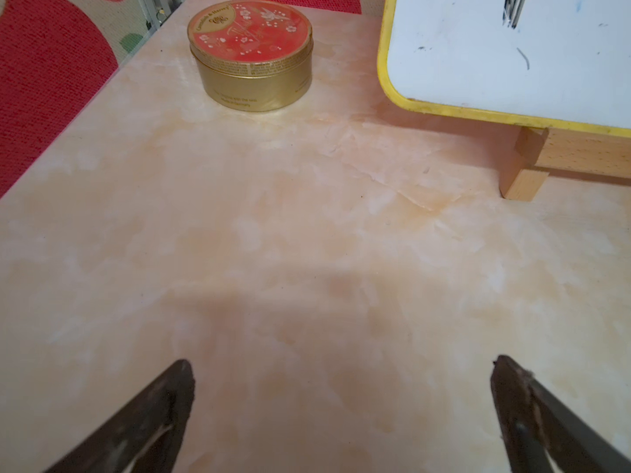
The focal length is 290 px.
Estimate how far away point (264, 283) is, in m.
0.162
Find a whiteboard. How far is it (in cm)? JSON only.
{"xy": [592, 61], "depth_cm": 15.9}
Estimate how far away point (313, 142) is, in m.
0.225
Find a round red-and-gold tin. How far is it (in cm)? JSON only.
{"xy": [250, 39], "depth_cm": 22.7}
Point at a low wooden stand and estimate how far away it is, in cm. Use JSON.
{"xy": [548, 149], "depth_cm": 16.0}
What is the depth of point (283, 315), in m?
0.154
